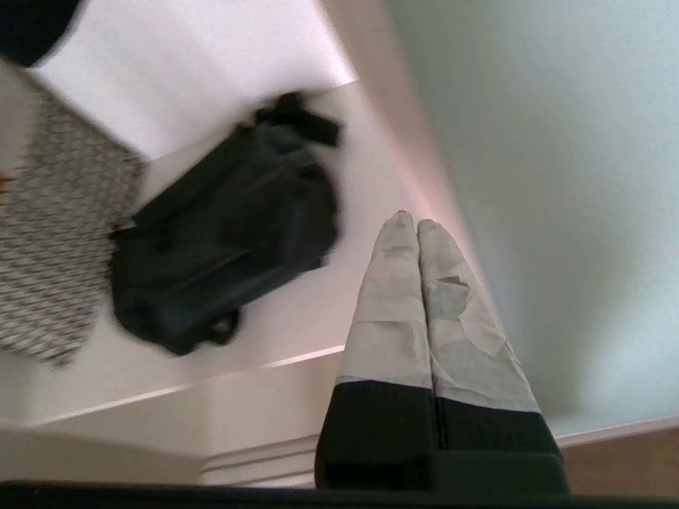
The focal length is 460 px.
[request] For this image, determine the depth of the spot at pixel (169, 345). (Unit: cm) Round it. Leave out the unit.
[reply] 60
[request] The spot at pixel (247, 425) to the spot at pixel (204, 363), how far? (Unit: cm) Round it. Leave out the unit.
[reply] 51
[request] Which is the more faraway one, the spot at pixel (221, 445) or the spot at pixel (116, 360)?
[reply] spot at pixel (221, 445)
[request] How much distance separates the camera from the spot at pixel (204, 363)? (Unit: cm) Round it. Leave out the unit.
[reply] 66
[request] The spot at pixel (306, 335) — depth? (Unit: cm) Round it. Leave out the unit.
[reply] 61
